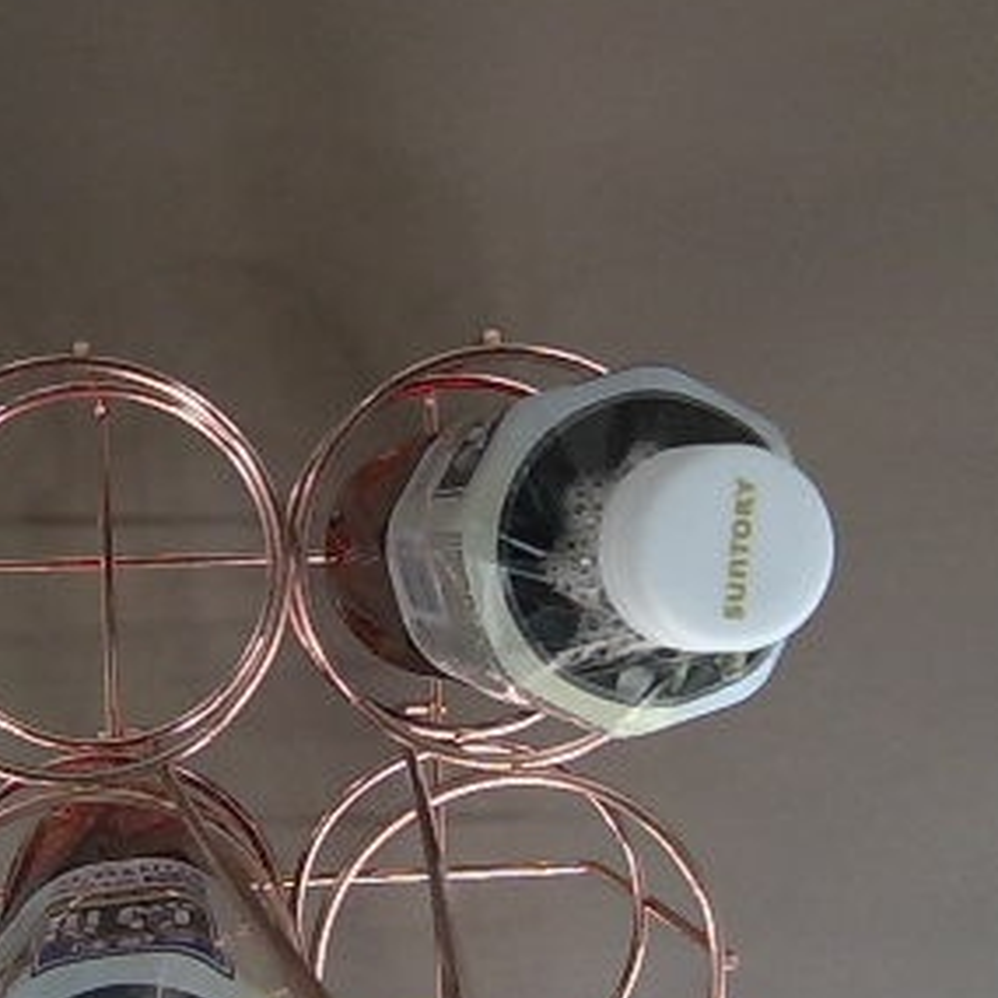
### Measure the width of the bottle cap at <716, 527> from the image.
roughly 3.3 centimetres

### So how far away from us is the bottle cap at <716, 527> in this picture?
roughly 23.4 centimetres

